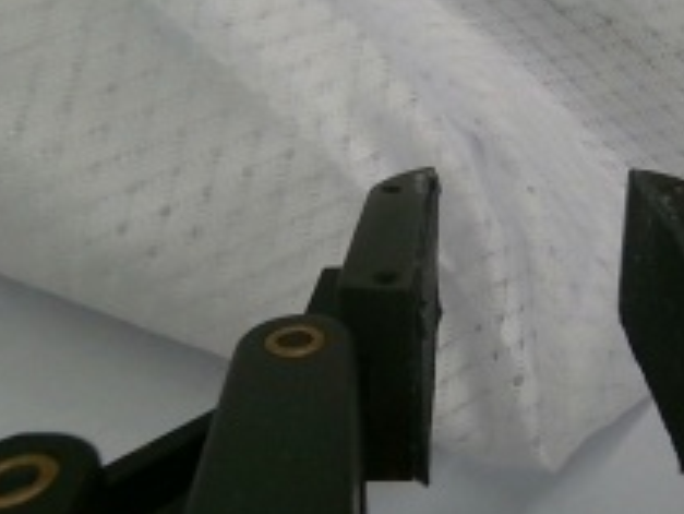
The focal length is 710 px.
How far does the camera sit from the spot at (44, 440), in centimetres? 6.7cm
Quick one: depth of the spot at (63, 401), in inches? 5.8in
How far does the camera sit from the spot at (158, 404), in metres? 0.150m
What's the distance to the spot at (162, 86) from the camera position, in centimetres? 15.8cm
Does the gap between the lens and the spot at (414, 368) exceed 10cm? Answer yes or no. no
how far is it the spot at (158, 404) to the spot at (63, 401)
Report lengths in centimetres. 1.7cm
